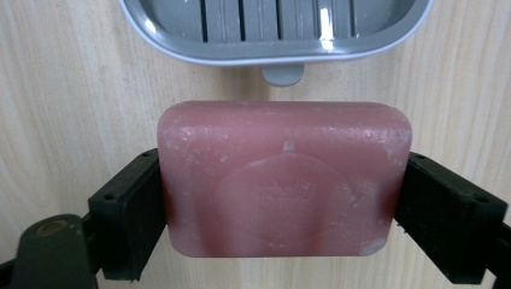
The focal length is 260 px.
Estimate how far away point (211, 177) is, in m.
0.072
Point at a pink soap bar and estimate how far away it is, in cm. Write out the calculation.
Pixel: (282, 171)
Opposite edges: (163, 179), (401, 179)
Size in the image = 401 − 163 = 238 px
Actual size ≈ 6.9 cm
Distance = focal length × actual size ÷ size in the image = 260 × 6.9 ÷ 238 = 7.5 cm
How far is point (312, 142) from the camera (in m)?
0.069
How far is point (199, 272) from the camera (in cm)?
20.3
